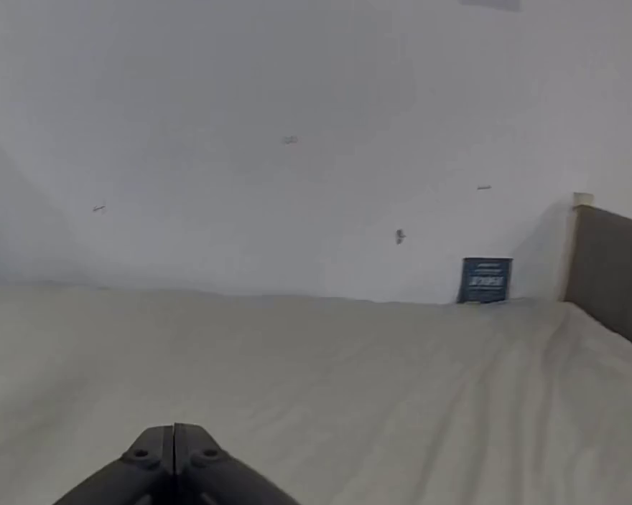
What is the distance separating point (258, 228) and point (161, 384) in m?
0.652

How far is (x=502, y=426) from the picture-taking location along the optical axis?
0.624 m

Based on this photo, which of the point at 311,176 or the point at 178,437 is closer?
the point at 178,437

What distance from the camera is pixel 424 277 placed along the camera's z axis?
129.5cm

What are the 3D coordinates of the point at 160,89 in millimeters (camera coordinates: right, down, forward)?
(-453, -518, 1139)

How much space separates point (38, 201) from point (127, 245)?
1.290ft

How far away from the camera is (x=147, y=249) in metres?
1.252

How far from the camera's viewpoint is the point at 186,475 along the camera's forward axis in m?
0.078

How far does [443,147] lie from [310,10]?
55.6 centimetres

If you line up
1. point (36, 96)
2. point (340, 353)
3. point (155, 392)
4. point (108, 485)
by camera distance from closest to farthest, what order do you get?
1. point (108, 485)
2. point (155, 392)
3. point (340, 353)
4. point (36, 96)

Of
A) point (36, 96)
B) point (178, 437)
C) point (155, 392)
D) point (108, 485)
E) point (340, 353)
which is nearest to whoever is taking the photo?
point (108, 485)

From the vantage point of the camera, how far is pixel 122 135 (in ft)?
3.830

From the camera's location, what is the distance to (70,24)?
106.3cm

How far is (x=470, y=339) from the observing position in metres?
0.946

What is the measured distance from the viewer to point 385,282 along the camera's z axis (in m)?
1.294

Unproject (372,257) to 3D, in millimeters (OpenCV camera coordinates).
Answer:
(176, 14, 1276)

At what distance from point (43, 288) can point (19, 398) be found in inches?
26.24

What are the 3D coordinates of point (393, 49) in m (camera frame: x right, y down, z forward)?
(0.265, -0.586, 1.136)

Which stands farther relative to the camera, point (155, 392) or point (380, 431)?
point (155, 392)

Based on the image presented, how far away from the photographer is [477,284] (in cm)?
130.1

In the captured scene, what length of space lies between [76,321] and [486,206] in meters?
1.245

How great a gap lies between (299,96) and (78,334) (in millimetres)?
902

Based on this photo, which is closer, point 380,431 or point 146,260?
point 380,431
